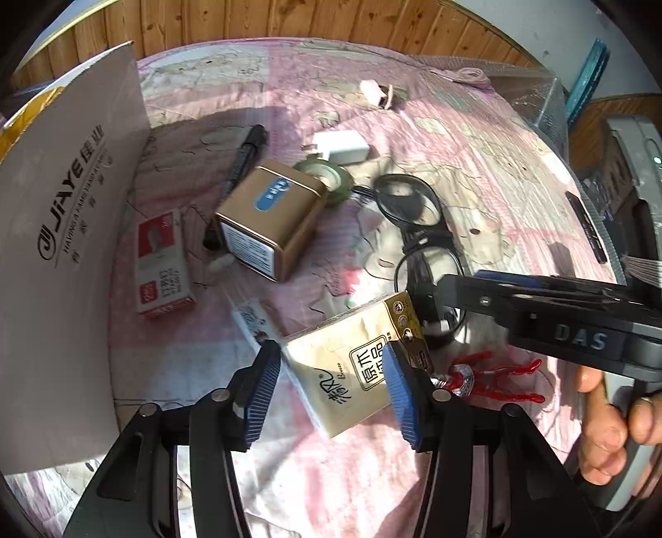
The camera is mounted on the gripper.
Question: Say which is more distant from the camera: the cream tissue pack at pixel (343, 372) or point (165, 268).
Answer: Depth comparison of the cream tissue pack at pixel (343, 372) and point (165, 268): the farther is point (165, 268).

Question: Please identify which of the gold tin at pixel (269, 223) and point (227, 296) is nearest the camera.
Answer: Checking the gold tin at pixel (269, 223) against point (227, 296), the one with less depth is the gold tin at pixel (269, 223).

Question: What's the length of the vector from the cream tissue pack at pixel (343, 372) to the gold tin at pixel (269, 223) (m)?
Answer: Straight-line distance, the cream tissue pack at pixel (343, 372) to the gold tin at pixel (269, 223): 0.081 meters.

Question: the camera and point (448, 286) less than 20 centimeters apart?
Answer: Yes.

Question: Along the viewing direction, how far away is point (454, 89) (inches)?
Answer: From the viewpoint of this photo, point (454, 89) is 16.5 inches away.

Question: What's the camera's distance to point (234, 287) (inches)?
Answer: The z-distance from the camera to point (234, 287) is 6.0 inches.

